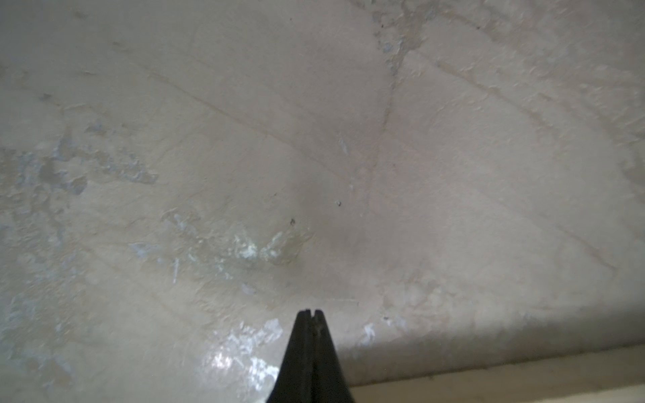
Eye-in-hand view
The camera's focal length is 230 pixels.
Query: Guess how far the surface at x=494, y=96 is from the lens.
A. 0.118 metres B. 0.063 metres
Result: A. 0.118 metres
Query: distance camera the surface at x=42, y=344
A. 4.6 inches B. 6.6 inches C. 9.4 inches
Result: A. 4.6 inches
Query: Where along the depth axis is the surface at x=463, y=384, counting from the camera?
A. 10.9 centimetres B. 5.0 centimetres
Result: A. 10.9 centimetres
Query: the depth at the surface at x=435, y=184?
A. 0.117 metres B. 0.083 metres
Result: A. 0.117 metres
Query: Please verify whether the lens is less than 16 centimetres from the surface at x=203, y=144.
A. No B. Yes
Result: B. Yes
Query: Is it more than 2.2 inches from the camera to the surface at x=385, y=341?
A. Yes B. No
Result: A. Yes
